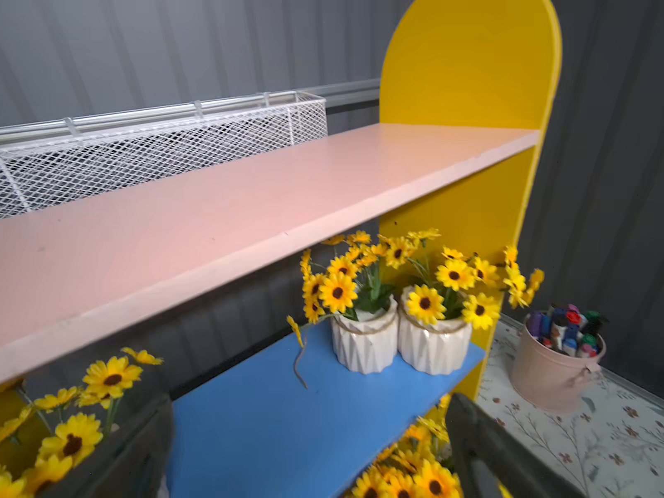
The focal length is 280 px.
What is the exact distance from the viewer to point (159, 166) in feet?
0.952

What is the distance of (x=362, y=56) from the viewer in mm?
504

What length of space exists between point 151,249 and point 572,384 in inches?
22.14

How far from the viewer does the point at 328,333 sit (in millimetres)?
441

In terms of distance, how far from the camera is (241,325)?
54.7cm

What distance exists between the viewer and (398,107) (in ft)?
1.249

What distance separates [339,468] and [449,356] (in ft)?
0.576

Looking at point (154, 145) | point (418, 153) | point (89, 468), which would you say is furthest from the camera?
point (154, 145)

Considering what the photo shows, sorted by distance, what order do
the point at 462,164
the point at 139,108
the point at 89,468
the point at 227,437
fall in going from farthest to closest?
1. the point at 139,108
2. the point at 227,437
3. the point at 462,164
4. the point at 89,468

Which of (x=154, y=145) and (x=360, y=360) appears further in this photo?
(x=360, y=360)

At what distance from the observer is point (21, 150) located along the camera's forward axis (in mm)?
220

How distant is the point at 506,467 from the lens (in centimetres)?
7.1

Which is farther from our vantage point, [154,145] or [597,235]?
[597,235]

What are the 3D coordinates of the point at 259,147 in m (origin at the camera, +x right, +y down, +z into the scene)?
(-0.086, -0.112, 0.324)

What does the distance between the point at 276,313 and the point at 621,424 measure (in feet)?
1.904

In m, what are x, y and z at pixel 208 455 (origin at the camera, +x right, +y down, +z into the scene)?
(-0.138, 0.215, 0.298)

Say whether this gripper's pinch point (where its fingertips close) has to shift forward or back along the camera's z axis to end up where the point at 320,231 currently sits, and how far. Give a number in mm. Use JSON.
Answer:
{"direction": "forward", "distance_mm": 57}

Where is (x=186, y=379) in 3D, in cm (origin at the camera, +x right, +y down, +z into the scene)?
(-27.7, 23.1, 50.7)

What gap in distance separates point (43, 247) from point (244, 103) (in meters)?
0.314

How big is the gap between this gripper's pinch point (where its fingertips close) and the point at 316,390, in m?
0.293

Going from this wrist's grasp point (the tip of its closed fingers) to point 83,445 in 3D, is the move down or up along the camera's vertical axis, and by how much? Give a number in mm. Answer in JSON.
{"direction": "down", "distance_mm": 87}

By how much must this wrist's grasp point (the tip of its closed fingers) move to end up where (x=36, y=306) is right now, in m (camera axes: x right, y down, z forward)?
(-0.111, -0.029, 0.007)

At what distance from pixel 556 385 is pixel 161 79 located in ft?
2.269

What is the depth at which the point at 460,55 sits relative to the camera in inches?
11.84

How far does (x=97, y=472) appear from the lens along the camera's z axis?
0.059m

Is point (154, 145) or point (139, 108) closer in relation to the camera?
point (154, 145)

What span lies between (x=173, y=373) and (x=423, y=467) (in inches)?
17.06
